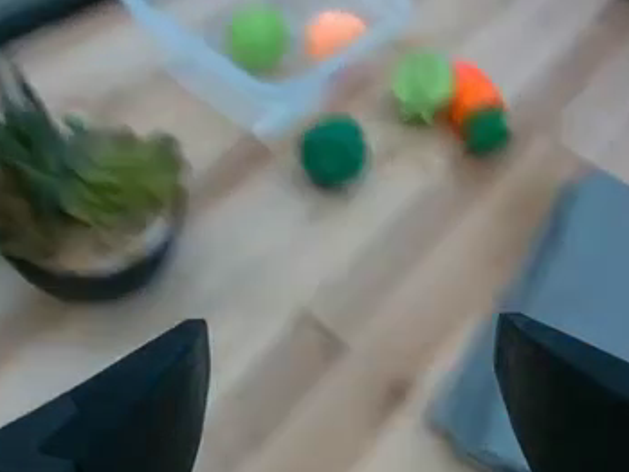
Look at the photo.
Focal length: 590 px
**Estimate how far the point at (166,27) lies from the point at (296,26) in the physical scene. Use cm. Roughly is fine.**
16 centimetres

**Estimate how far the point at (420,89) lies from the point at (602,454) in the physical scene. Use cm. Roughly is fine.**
40 centimetres

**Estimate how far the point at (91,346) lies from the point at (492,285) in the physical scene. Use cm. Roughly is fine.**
25 centimetres

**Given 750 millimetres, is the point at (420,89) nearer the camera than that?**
Yep

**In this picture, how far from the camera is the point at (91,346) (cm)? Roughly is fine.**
32 centimetres

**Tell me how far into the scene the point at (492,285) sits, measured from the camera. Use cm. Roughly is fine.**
39 centimetres

